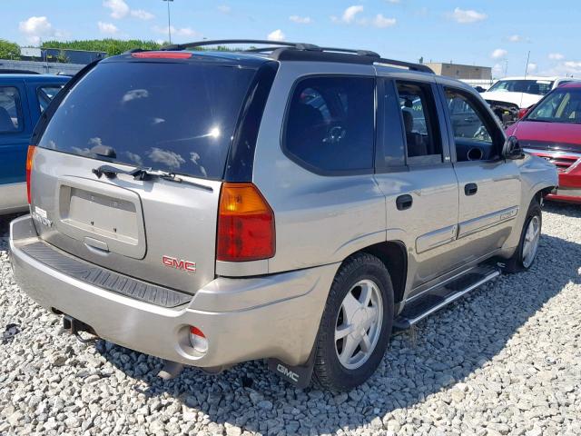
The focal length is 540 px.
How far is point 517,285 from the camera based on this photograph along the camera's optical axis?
5.05m

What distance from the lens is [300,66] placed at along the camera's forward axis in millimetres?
2766

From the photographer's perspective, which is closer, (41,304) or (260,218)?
(260,218)

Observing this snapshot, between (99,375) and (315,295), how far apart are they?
149 centimetres

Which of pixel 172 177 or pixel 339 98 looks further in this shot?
pixel 339 98

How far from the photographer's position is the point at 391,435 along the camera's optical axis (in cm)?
284

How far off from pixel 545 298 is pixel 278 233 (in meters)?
3.36

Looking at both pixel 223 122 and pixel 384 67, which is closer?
pixel 223 122

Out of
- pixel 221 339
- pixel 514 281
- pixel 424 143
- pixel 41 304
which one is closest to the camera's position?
pixel 221 339

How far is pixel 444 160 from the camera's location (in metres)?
3.77

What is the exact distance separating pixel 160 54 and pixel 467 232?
2.48m

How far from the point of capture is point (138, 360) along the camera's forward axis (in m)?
3.39

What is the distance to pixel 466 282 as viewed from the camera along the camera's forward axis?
171 inches

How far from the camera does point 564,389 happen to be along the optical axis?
3348 millimetres

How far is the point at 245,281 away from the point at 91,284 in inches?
32.5

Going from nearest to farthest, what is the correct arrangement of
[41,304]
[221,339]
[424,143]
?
1. [221,339]
2. [41,304]
3. [424,143]

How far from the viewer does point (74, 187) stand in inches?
112

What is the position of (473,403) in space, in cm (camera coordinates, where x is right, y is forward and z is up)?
(107, 316, -108)

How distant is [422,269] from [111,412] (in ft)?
6.91

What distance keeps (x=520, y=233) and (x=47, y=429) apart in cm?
416

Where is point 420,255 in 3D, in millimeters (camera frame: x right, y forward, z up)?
(844, 3504, -244)

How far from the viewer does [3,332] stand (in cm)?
371

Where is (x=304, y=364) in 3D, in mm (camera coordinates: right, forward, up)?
(73, 2805, -761)
